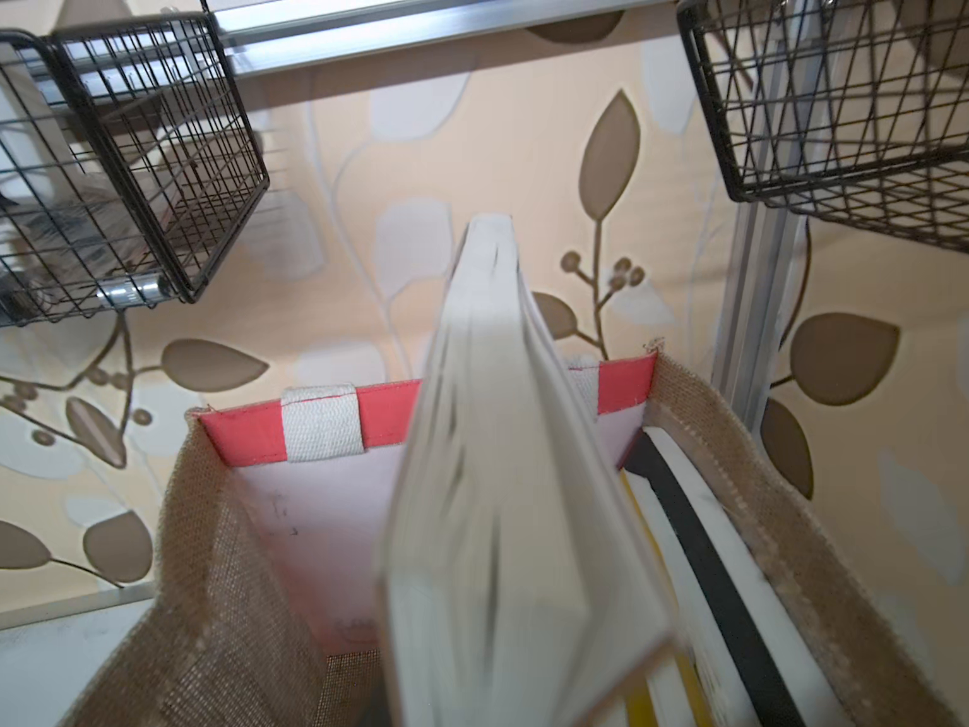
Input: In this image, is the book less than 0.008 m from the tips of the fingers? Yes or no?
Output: no
